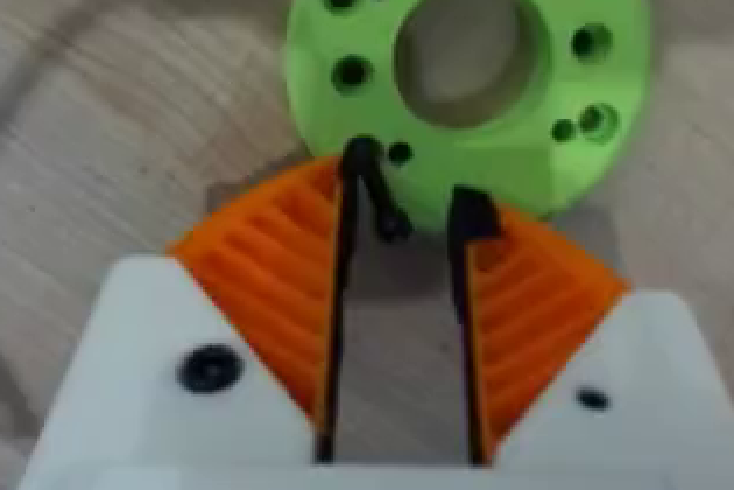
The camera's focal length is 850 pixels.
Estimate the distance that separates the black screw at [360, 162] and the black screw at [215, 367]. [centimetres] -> 6.9
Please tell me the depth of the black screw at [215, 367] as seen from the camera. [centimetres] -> 11.0
